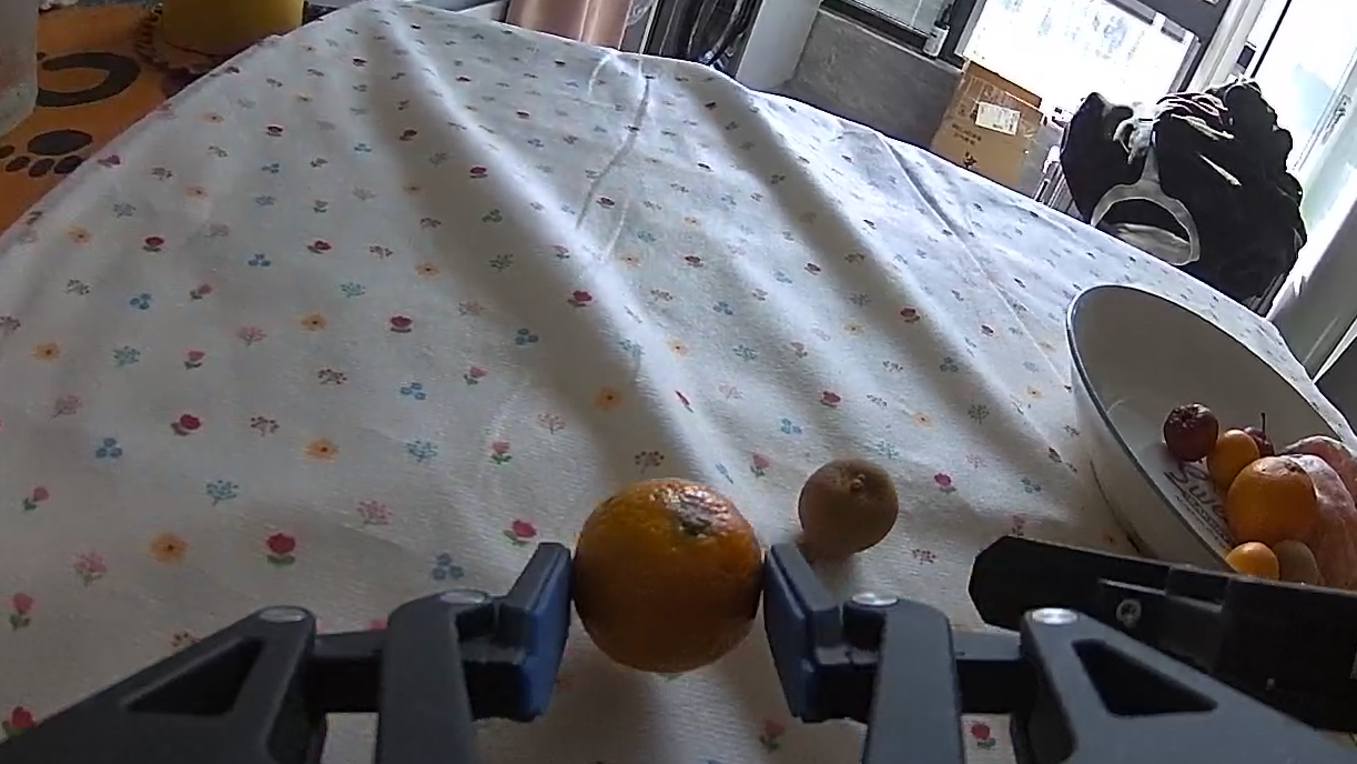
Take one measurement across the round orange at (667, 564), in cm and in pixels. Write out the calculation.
Real size ≈ 3.5 cm
Edge pixels: (662, 672), (672, 479)
Size in the image = √((672 - 662)² + (672 - 479)²) = 193 px
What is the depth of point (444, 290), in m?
0.254
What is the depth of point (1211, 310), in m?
0.495
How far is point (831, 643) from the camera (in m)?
0.105
